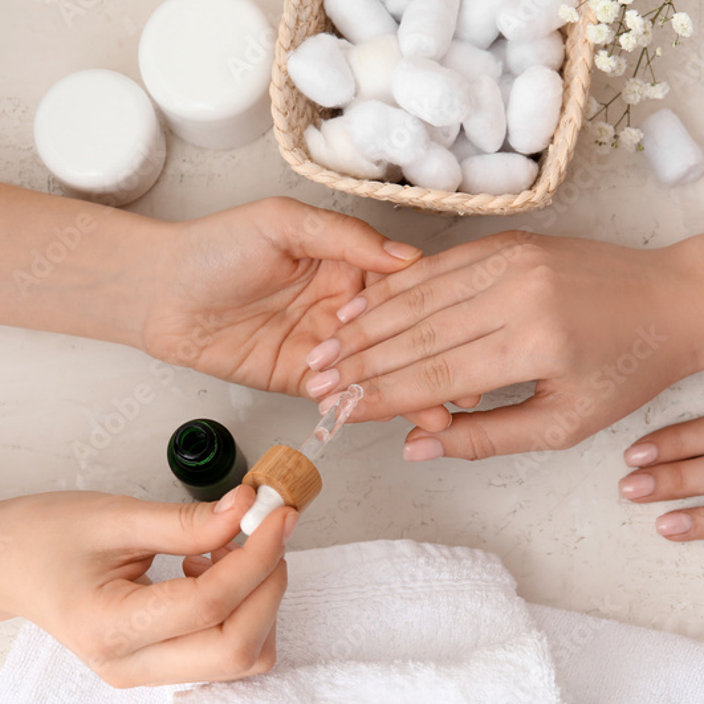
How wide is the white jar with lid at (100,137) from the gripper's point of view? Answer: approx. 2.6 in
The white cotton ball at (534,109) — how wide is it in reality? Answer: approx. 1.0 in
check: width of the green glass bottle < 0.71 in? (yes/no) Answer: no
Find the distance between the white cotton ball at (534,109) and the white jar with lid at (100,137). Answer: approx. 9.3 in
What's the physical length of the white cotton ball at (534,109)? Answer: approx. 1.7 in
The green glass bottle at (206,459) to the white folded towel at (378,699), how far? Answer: approx. 5.7 in
